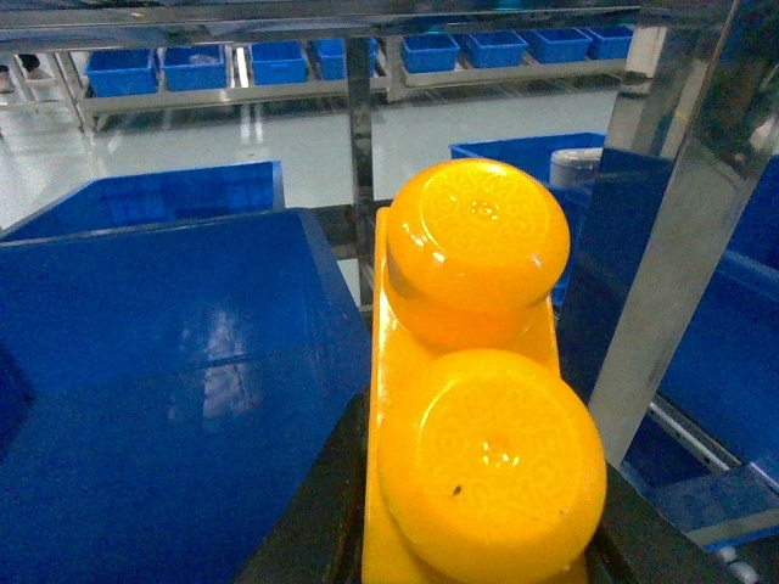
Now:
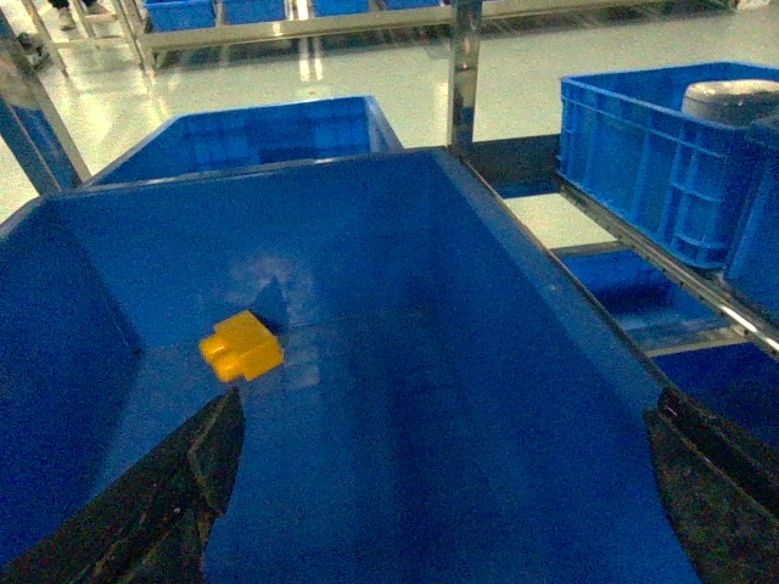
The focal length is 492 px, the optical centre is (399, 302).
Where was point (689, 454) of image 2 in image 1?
on the gripper
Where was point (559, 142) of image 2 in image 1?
hidden
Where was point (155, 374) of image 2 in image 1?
[45, 416]
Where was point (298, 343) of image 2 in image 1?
[187, 383]
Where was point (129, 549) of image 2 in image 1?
on the gripper
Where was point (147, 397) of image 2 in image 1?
[34, 437]
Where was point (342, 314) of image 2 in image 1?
[230, 355]
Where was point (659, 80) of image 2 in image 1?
[537, 147]
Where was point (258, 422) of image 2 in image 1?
[138, 454]
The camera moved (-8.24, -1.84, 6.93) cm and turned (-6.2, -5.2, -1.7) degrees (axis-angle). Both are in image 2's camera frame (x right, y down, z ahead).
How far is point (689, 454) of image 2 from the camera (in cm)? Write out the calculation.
Match in image 1: it moves with the camera, so can't triangulate
Estimated depth ≈ 8.6 cm
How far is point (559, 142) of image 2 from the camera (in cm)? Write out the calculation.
Match in image 1: hidden, so can't triangulate
Estimated depth ≈ 87.7 cm
